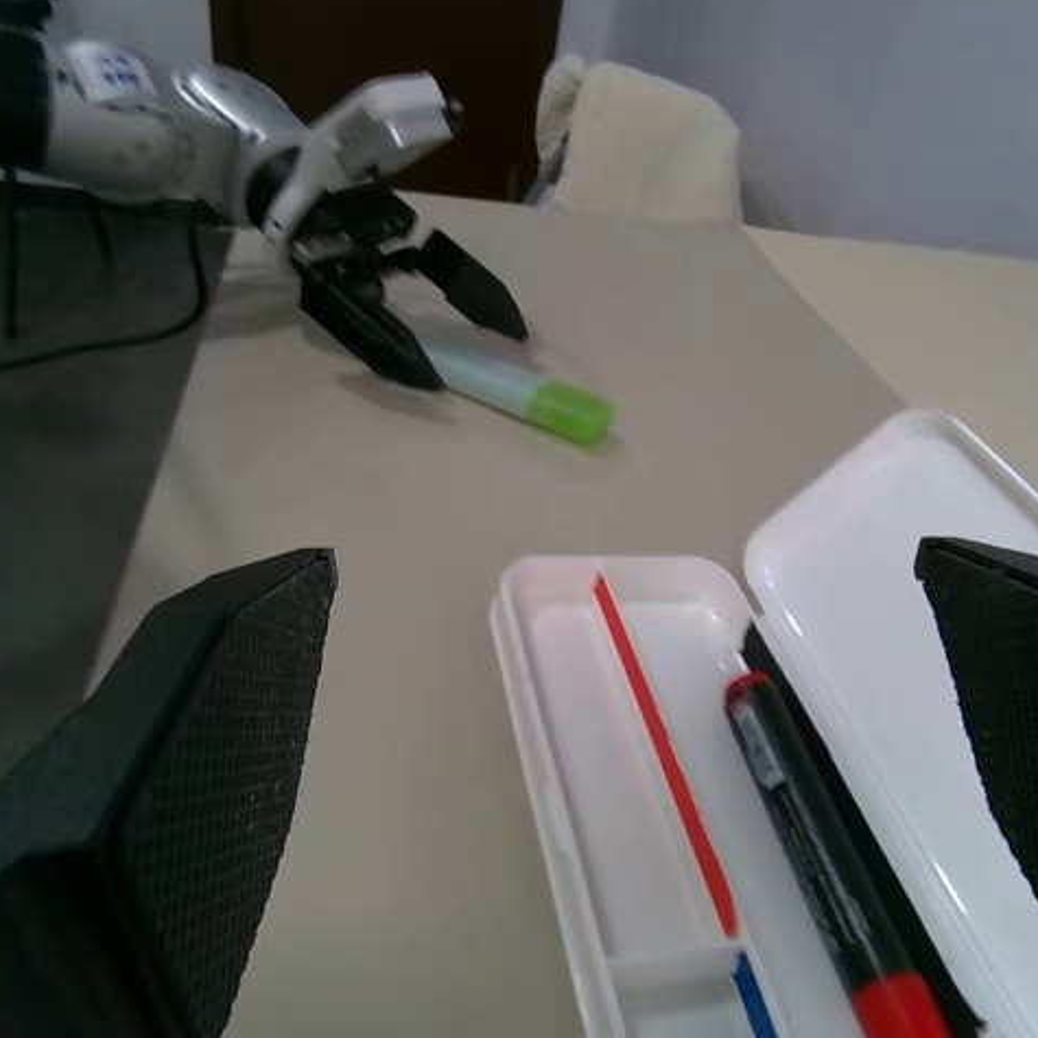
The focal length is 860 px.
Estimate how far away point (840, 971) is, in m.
0.213
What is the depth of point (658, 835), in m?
0.241
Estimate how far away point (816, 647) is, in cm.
27.9
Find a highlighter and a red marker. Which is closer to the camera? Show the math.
Highlighter: pixel (525, 392), depth ≈ 39.4 cm
Red marker: pixel (824, 866), depth ≈ 22.2 cm
Depths: 22.2 < 39.4
Answer: red marker
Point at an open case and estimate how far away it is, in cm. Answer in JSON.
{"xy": [678, 645], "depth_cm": 29.9}
